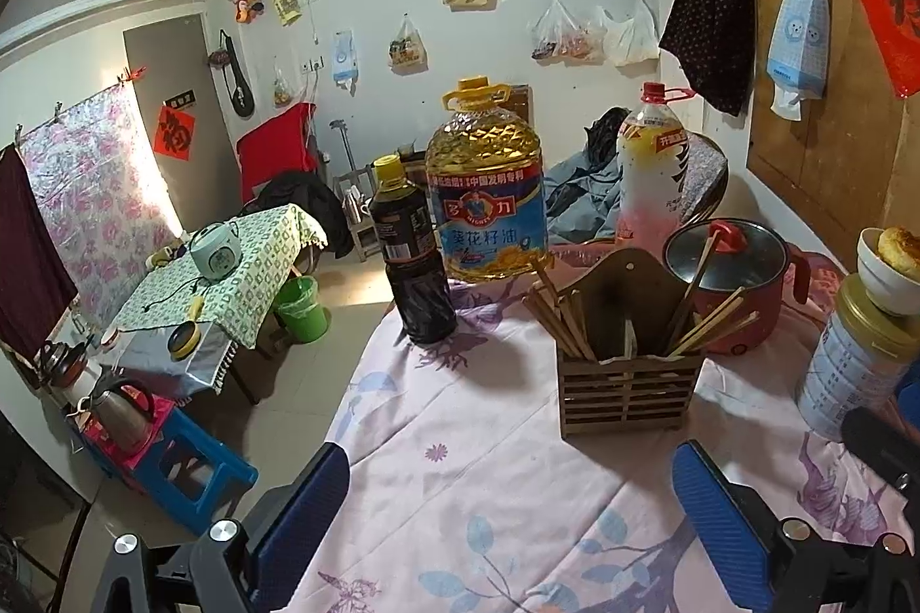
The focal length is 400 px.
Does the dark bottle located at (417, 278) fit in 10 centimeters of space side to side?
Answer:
yes
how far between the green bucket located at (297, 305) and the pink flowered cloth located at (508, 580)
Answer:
166.9 centimeters
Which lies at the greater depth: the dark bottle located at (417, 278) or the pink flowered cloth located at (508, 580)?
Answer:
the dark bottle
